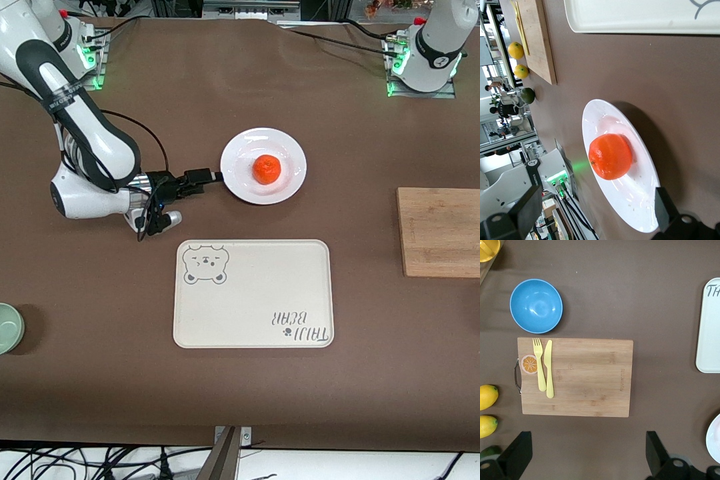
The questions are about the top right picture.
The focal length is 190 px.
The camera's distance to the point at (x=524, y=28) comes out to sixty-seven centimetres.
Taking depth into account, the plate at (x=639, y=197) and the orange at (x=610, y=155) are nine centimetres apart.
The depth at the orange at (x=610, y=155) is twenty-eight centimetres.
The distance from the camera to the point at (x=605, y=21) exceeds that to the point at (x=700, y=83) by ten centimetres.
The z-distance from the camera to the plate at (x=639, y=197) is thirty-one centimetres.
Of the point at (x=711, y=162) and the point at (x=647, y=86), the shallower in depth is the point at (x=711, y=162).
